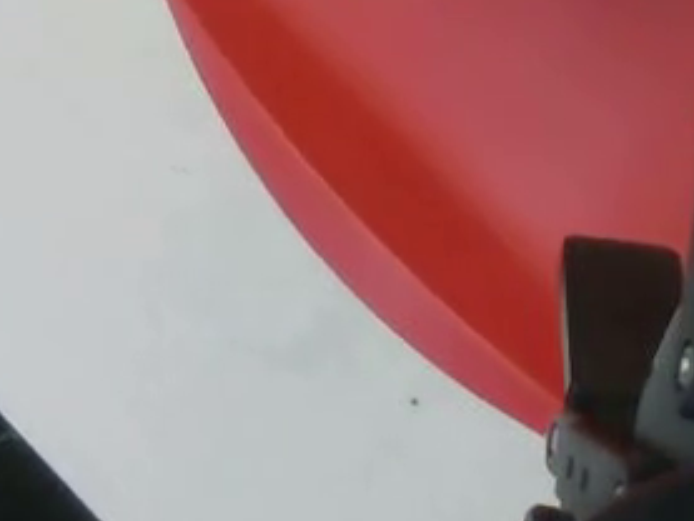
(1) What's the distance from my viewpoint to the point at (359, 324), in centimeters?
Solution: 52.8 centimeters
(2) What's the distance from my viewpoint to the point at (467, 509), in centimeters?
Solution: 52.9 centimeters
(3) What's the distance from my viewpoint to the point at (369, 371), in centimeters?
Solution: 53.3 centimeters
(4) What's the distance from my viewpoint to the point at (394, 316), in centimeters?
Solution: 48.1 centimeters
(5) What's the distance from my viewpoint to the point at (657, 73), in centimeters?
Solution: 43.2 centimeters
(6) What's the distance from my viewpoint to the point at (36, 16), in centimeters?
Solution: 56.7 centimeters
